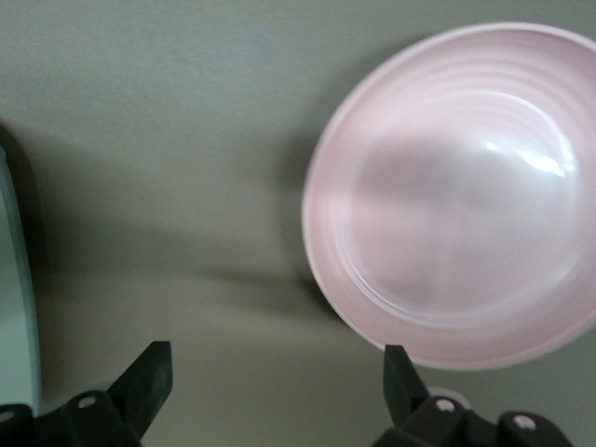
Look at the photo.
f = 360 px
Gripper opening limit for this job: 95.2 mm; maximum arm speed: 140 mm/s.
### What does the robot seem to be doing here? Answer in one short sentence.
It seems to be handling or sorting dishes on a flat surface.

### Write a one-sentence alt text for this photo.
A robot gripper's black fingers hover over a grey surface with a round pink dish and part of a pale green object.

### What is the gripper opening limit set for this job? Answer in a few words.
95.2 mm

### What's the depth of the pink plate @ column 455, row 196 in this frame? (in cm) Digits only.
22.4

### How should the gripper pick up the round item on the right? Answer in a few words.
Pinch it gently by the rim.

